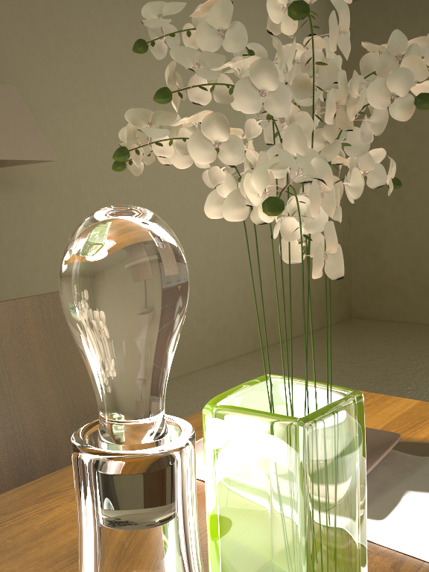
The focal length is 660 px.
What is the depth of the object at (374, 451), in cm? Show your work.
Endpoints: (196, 472), (396, 444)
Actual size ≈ 32.2 cm
Apparent size = sqrt((396 - 196)^2 + (472 - 444)^2) = 202 px
Distance from the camera = focal length * actual size / apparent size = 660 * 32.2 / 202 = 105.2 cm
